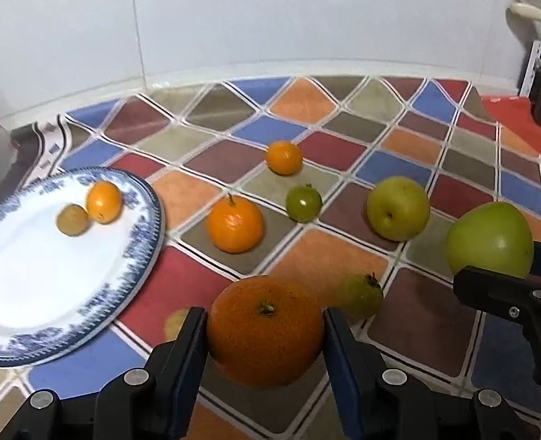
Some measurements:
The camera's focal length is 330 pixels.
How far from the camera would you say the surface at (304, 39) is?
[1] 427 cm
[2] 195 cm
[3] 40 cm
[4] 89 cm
[3] 40 cm
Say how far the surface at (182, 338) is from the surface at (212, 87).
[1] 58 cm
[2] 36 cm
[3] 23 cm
[2] 36 cm
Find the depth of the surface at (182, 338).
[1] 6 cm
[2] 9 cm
[2] 9 cm
